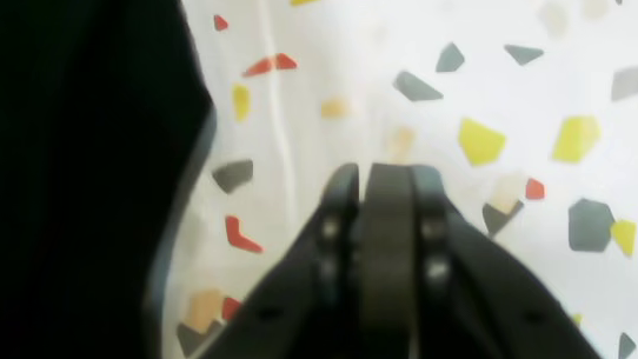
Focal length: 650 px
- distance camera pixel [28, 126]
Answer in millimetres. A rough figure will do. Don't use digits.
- One hundred fifty-five millimetres.
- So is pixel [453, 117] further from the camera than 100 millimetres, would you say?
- Yep.
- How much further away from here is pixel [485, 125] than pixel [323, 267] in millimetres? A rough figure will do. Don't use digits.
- Seventy millimetres.
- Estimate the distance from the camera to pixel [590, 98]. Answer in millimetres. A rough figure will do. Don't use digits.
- One hundred sixty-four millimetres.
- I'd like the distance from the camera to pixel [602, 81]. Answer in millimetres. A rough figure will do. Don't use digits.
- One hundred sixty-four millimetres.
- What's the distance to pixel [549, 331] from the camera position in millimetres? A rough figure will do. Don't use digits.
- Seventy-seven millimetres.
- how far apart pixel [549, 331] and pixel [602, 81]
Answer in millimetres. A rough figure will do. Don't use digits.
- One hundred seven millimetres.
